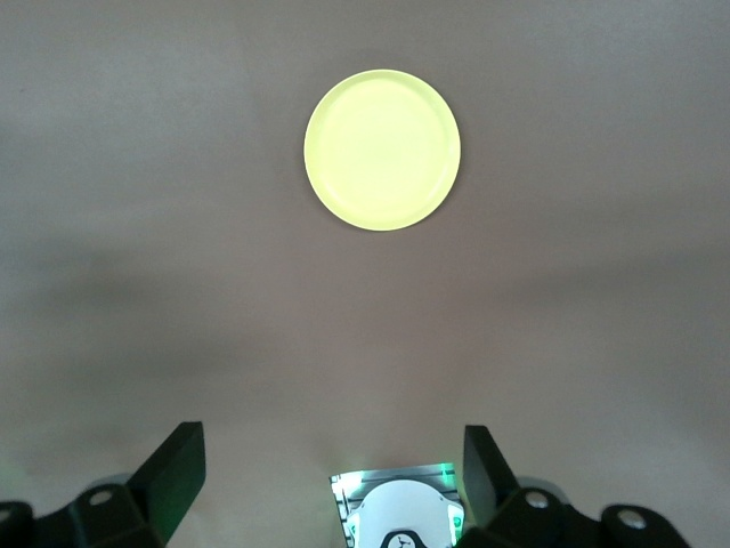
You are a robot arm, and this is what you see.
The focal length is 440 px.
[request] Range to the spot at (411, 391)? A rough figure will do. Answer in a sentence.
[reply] In this image, the depth of the spot at (411, 391) is roughly 0.64 metres.
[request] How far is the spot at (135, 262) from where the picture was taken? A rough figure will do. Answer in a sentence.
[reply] Relative to the camera, the spot at (135, 262) sits at a depth of 0.60 metres.
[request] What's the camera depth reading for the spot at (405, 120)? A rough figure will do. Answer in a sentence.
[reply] The range from the camera to the spot at (405, 120) is 0.52 metres.
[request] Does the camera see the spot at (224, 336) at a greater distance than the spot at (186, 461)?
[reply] Yes.
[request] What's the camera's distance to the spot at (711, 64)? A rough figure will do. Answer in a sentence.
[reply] The spot at (711, 64) sits 0.49 metres from the camera.
